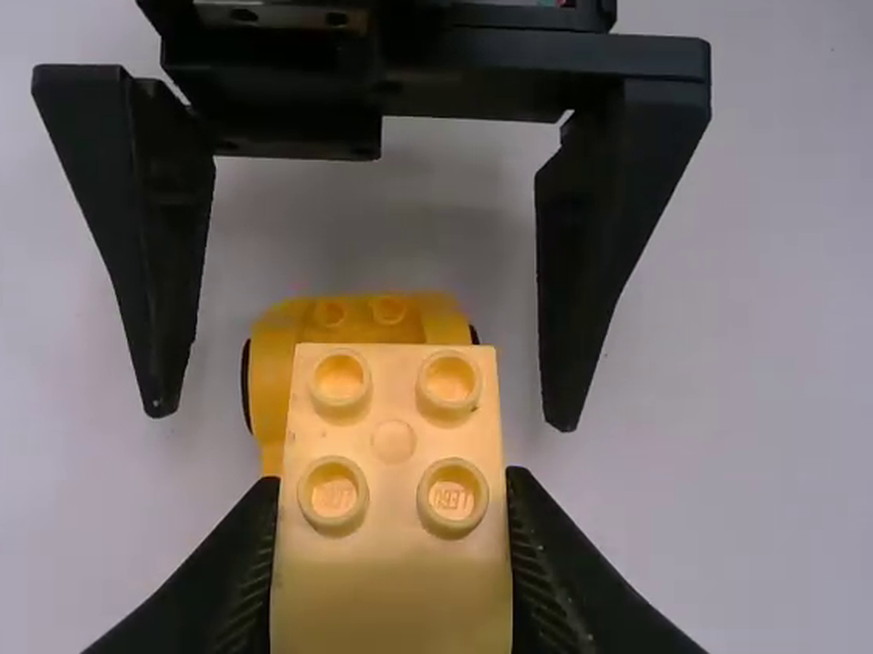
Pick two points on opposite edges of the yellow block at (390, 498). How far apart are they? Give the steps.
Actual size ~ 3.2 cm
Opposite edges: (280, 498), (505, 498)
Apparent size = 505 - 280 = 225 px
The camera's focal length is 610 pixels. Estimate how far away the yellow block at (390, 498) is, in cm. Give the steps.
Depth = focal length * actual size / apparent size = 610 * 3.2 / 225 = 8.7 cm
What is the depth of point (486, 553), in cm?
8.2
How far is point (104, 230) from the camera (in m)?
0.127
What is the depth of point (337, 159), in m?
0.167
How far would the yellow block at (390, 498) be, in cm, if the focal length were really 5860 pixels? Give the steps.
Depth = focal length * actual size / apparent size = 5860 * 3.2 / 225 = 83.3 cm
